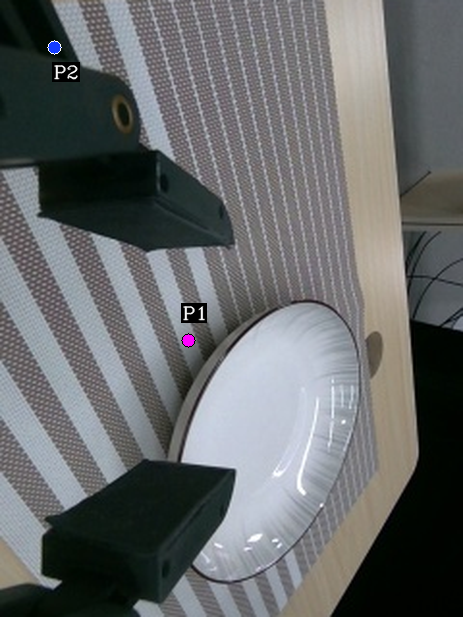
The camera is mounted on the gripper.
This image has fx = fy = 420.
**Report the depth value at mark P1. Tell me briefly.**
Roughly 236mm.

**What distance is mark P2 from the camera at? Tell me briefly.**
Close to 63mm.

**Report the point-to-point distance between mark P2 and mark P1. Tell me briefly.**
About 182mm apart.

